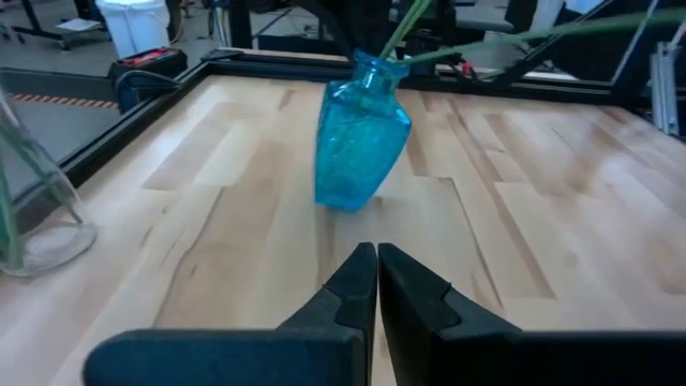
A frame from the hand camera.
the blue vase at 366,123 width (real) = 0.068 metres
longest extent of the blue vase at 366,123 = 0.120 metres
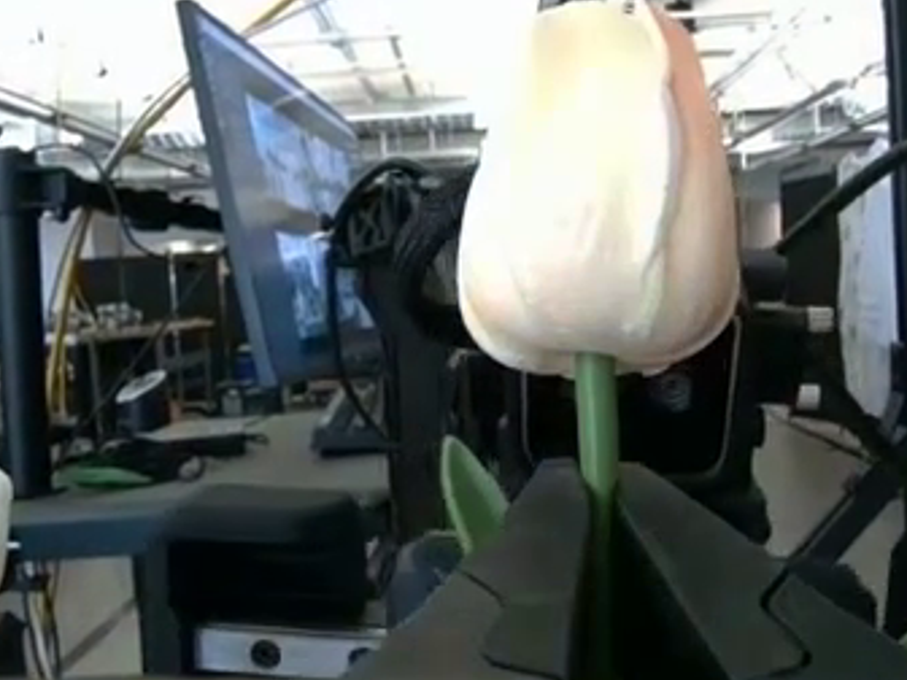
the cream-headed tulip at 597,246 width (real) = 0.029 metres
